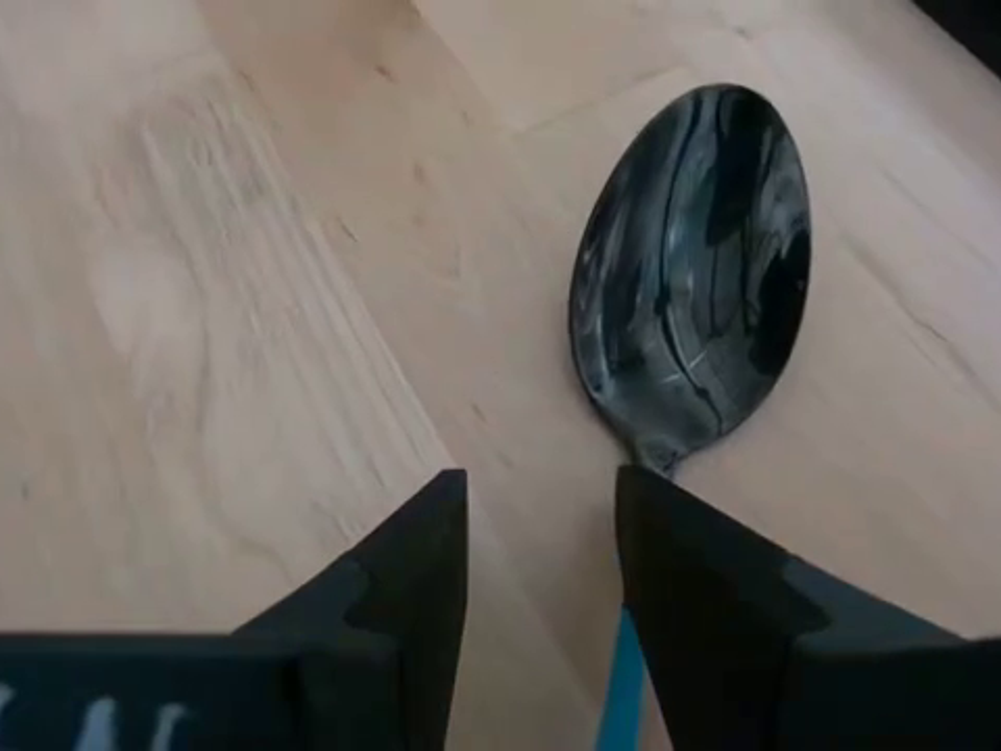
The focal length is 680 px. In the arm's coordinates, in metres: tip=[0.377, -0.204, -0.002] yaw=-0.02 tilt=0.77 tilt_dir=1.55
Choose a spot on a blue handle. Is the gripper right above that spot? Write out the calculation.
Blue handle: pixel (624, 672)
Going straight down, the gripper lands at: (540, 494)
Error right in the image ≈ 0.012 m
Error up in the image ≈ -0.027 m
Image right, in the arm's axes = (cos(yaw), sin(yaw)) = (cos(-0.02), sin(-0.02)) = (1.000, -0.020)
Image up, in the arm's axes = (-sin(yaw), cos(yaw)) = (0.020, 1.000)
Move = error right × image right + error up × image up = 0.012 × (1.000, -0.020) + (-0.027) × (0.020, 1.000) = (0.011, -0.027) m
New position = tip + move = (0.377, -0.204) + (0.011, -0.027) = (0.388, -0.231) m
Length of the move = √(0.011² + (-0.027)²) = 0.029 m
Lined up (within 0.02 m)? 0.029 ≥ 0.02, so no
